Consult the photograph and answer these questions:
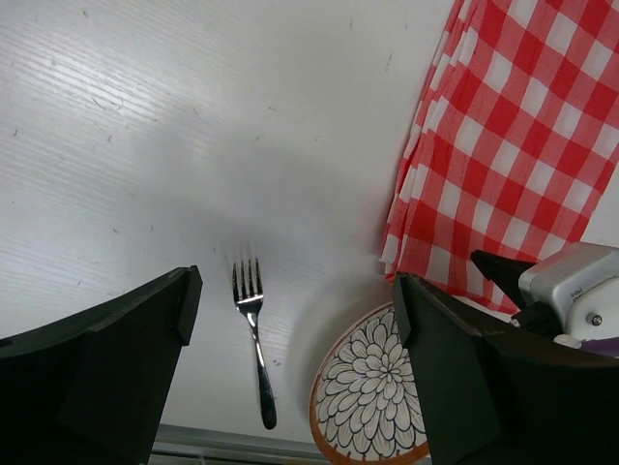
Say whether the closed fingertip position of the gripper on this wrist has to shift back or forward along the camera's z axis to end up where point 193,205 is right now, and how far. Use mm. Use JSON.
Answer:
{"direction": "forward", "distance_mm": 155}

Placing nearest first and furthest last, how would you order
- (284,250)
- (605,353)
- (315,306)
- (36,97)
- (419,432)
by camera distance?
(605,353)
(36,97)
(284,250)
(315,306)
(419,432)

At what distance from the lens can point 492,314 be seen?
42.2cm

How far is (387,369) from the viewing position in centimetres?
40.8

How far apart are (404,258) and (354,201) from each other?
7.0 cm

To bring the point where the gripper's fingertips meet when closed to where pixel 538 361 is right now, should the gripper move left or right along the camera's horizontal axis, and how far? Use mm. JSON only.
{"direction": "right", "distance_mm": 44}

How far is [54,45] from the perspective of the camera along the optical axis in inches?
9.78

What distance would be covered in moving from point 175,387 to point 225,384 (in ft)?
0.148

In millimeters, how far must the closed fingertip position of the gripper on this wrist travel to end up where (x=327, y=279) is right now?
216

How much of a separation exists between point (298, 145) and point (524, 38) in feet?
0.808

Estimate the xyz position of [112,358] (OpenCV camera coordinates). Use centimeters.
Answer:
(-4.8, 3.0, 9.3)

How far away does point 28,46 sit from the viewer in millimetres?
244

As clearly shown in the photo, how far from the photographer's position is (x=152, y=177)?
11.37 inches

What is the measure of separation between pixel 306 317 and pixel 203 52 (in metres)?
0.242

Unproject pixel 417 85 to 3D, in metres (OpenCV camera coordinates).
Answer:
(0.097, -0.135, 0.339)

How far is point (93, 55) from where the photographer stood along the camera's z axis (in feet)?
0.842

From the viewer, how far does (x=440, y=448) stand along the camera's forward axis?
4.06 inches

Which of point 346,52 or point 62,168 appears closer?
point 62,168

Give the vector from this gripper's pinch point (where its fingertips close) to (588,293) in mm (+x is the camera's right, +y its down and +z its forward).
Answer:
(128, 8, 15)

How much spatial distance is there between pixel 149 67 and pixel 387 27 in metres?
0.194

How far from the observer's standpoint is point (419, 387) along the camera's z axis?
124mm

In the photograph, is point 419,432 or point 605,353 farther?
point 419,432

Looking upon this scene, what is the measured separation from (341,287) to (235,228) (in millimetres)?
120

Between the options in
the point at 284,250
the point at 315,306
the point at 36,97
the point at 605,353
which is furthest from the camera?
the point at 315,306

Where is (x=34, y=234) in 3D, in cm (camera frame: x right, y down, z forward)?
(-19.9, -0.1, 27.2)

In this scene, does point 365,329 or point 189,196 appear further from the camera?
point 365,329

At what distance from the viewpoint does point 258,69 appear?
293 mm
